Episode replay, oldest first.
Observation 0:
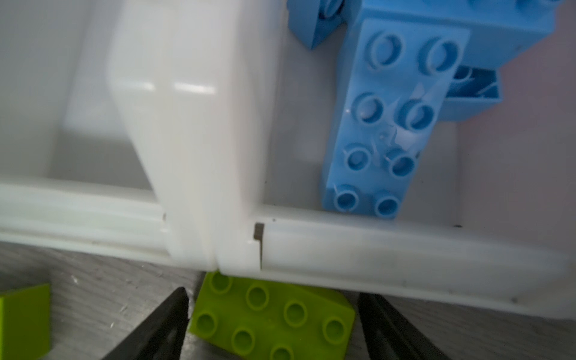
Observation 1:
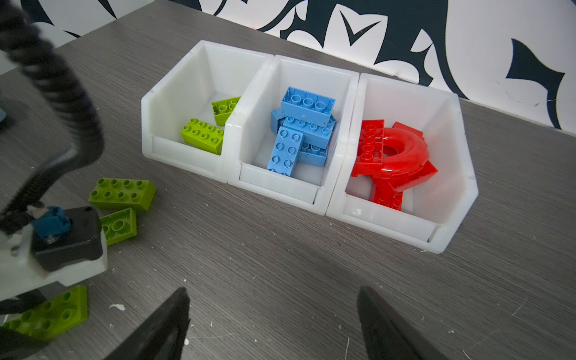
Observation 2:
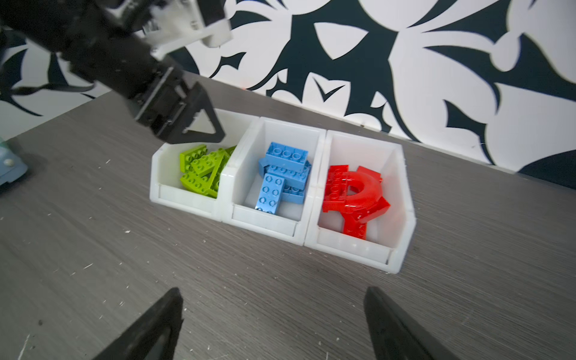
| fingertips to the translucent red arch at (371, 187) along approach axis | 19.4 cm |
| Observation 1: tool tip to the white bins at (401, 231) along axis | 9.9 cm |
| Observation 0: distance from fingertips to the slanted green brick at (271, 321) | 1.2 cm |
